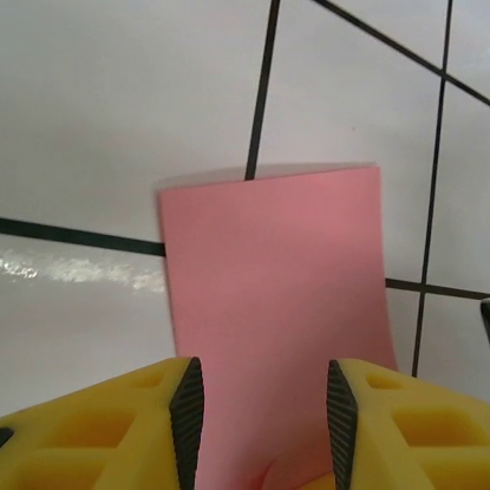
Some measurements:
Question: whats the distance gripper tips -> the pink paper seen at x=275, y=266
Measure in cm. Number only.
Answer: 6.7

